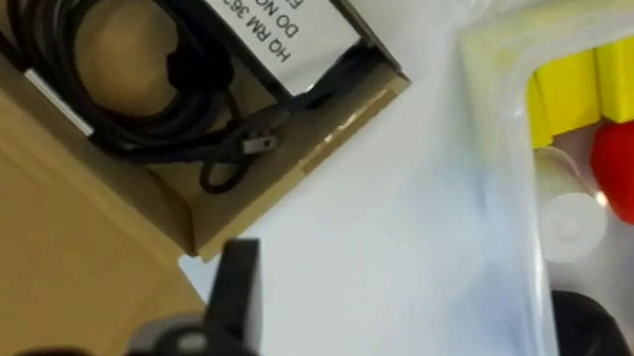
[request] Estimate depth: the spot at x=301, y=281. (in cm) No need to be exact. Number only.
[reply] 44
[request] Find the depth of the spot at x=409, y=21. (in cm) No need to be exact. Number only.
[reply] 39
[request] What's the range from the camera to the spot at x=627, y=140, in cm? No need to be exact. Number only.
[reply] 40
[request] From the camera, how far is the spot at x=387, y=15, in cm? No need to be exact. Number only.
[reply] 38
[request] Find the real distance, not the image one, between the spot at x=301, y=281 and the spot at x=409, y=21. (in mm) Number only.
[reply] 157
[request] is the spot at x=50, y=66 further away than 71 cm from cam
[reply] no
